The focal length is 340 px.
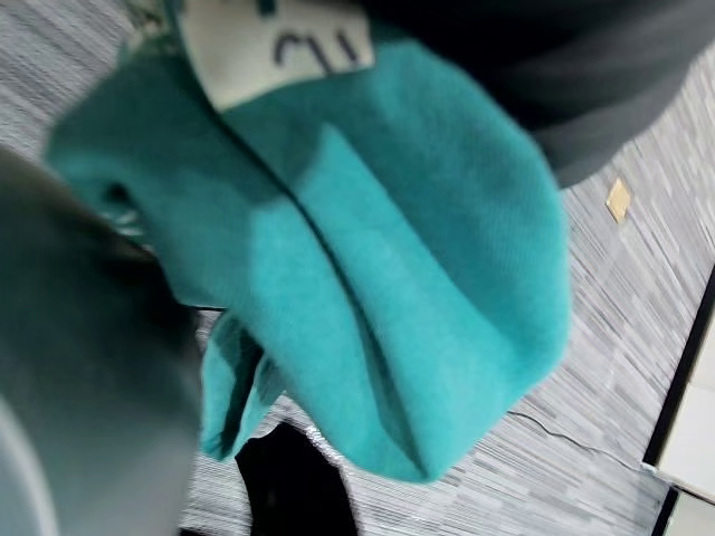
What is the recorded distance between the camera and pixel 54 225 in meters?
0.067

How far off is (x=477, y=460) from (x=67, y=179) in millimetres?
1113

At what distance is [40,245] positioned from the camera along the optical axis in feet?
0.205

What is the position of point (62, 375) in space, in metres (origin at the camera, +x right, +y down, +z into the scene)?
(-0.050, 0.016, 0.055)

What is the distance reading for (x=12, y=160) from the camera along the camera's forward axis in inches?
3.02

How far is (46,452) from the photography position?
0.161ft

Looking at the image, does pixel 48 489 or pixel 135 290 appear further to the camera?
pixel 135 290

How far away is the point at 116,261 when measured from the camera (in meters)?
0.074

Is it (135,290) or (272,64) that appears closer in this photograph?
(272,64)

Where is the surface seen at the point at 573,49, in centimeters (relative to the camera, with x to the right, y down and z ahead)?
(3.2, -3.5, 5.2)

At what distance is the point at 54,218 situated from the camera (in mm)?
69

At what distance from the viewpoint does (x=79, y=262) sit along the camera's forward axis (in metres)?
0.067

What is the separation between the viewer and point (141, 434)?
0.064 metres

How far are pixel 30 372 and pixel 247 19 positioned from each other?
0.207 ft

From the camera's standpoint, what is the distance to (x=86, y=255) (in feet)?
0.226

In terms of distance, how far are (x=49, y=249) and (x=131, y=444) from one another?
39mm

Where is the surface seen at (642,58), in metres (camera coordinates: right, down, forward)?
(0.045, -0.036, 0.054)

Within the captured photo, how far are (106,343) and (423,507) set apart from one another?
1.016 m

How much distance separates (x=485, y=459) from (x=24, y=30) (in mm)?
1274

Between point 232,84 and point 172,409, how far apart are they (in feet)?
0.213
